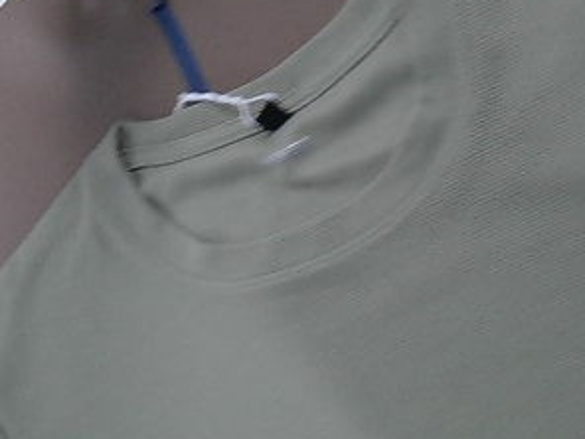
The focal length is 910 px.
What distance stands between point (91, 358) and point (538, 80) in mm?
262

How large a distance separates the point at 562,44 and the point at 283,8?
13.2 cm

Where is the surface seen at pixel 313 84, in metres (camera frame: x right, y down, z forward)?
(0.010, -0.063, 0.431)

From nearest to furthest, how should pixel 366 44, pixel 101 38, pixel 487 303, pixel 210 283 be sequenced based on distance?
pixel 487 303
pixel 366 44
pixel 210 283
pixel 101 38

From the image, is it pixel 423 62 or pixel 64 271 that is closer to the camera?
pixel 423 62

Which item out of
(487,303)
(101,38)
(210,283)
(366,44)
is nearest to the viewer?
(487,303)

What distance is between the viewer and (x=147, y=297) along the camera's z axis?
464 millimetres

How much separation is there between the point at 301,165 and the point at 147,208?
0.291 ft

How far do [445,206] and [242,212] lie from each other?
0.101 meters

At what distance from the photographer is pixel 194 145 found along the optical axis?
1.497 ft

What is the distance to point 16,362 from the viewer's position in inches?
19.67

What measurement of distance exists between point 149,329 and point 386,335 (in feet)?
0.422

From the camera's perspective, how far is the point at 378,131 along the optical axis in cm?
41.5

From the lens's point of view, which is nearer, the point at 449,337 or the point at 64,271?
the point at 449,337

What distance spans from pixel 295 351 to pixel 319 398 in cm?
2.5

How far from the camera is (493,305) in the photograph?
0.383m

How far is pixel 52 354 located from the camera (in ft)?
1.603

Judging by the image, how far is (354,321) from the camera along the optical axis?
16.18 inches

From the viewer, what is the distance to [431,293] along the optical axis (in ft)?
1.299

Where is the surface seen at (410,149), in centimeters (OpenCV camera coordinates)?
(5.2, -3.1, 40.7)

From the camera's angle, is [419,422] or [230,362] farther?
[230,362]

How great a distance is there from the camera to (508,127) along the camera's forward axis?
1.272 feet

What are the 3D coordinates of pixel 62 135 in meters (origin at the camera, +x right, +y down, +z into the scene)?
(-0.124, -0.045, 0.495)
